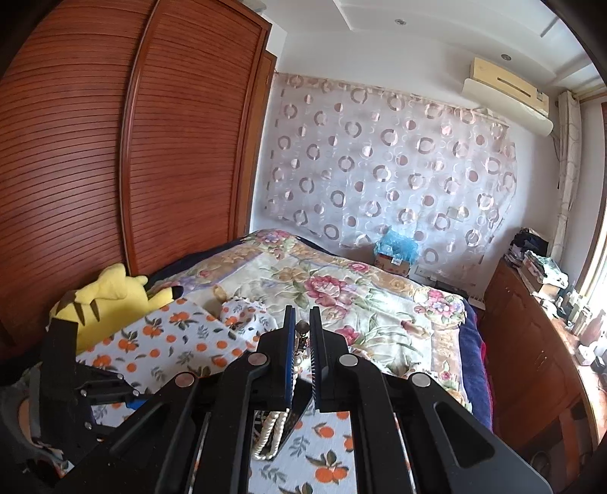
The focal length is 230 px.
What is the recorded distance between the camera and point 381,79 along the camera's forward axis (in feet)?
4.96

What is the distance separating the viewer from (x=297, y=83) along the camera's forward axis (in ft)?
5.85

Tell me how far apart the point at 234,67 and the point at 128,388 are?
132.4cm

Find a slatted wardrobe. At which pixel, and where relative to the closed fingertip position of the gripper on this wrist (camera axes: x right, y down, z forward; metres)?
(133, 152), offset (-0.638, -0.426, 0.516)

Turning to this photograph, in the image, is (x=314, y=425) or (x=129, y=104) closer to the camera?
(x=314, y=425)

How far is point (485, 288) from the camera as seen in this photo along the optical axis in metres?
1.65

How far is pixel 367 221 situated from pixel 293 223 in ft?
2.42

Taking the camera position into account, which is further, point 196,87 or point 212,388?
point 196,87

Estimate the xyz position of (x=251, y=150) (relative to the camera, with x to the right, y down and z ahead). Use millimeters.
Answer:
(-494, -1022, 2064)

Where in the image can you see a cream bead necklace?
(270, 433)

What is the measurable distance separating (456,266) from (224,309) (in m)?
1.89

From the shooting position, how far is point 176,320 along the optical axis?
0.43 m

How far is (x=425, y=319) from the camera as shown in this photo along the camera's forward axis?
104.4 cm

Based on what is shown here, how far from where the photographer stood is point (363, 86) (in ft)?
5.19

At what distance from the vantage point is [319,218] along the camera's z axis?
2188 millimetres

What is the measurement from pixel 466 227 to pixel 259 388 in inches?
82.22

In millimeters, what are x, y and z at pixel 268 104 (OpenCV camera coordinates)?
(-344, -1518, 1971)

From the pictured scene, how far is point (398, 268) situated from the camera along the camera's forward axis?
1.75 metres

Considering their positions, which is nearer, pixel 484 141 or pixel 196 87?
pixel 196 87
